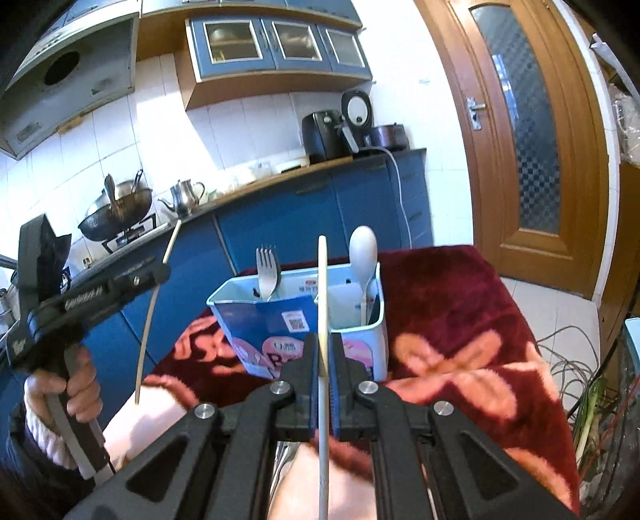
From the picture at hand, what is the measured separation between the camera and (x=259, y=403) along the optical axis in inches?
2.64

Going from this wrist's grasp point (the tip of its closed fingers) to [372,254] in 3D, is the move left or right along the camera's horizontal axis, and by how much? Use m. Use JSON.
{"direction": "right", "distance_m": 0.049}

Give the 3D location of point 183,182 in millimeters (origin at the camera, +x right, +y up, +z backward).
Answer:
(-601, 417, -892)

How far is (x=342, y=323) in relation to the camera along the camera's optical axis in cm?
27.7

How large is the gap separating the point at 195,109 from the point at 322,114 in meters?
0.65

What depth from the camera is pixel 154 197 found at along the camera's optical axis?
0.90m

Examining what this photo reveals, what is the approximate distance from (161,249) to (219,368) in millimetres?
440

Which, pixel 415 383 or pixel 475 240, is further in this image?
pixel 475 240

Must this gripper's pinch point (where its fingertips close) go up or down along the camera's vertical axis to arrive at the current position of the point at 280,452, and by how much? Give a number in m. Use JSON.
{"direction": "down", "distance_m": 0.127}

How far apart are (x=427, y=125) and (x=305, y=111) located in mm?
738

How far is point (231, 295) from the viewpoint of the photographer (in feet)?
1.00

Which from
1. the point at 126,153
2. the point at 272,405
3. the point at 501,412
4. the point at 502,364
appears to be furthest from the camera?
the point at 126,153

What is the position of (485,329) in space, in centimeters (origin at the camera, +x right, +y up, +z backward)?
(20.6, -6.4, -25.1)

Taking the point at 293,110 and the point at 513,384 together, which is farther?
the point at 293,110

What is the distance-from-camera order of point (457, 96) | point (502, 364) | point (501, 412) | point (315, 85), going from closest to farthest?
1. point (501, 412)
2. point (502, 364)
3. point (457, 96)
4. point (315, 85)

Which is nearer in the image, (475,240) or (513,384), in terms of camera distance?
(513,384)

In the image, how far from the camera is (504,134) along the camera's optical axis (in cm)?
81.0

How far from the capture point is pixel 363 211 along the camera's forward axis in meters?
1.04

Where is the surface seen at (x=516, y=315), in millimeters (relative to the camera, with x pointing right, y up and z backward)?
(257, -50, -244)

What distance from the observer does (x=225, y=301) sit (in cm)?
23.9

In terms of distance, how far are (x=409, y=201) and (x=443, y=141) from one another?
43.6 centimetres

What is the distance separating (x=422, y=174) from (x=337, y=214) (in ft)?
2.48

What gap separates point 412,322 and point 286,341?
0.17 meters

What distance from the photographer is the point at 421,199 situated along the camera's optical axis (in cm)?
132.9

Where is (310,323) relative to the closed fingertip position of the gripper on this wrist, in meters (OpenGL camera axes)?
(-0.010, -0.004, -0.087)

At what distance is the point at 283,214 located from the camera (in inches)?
31.44

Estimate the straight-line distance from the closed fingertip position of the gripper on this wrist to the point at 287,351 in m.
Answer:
0.12
